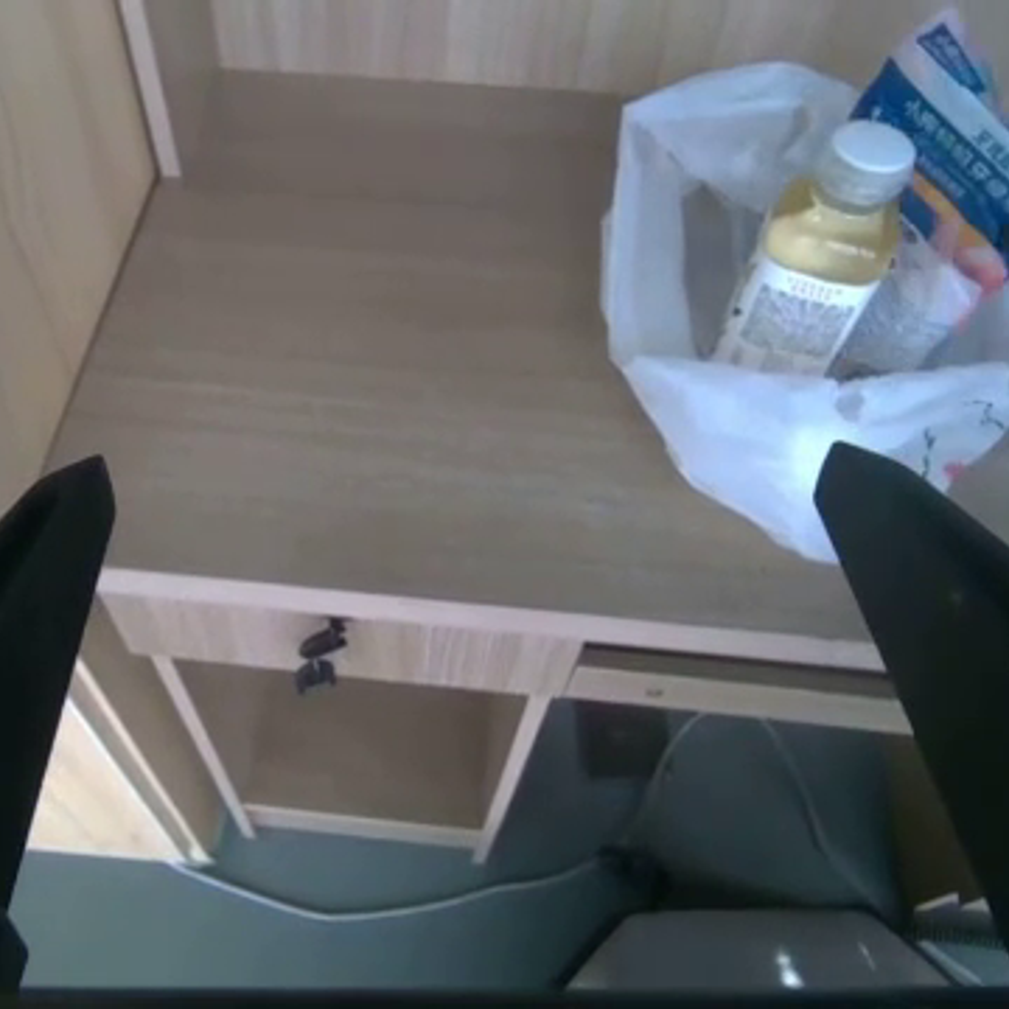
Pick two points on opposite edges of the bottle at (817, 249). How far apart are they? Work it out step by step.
Actual size ≈ 6.1 cm
Opposite edges: (763, 226), (882, 276)
Size in the image = √((882 - 763)² + (276 - 226)²) = 129 px
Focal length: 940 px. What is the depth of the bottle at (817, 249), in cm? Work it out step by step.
Distance = focal length · actual size / size in the image = 940 · 6.1 / 129 = 44.4 cm
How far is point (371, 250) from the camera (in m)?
0.644
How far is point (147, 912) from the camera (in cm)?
108.3
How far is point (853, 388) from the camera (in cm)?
42.6
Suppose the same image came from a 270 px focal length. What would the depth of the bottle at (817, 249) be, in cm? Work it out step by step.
Distance = focal length · actual size / size in the image = 270 · 6.1 / 129 = 12.8 cm
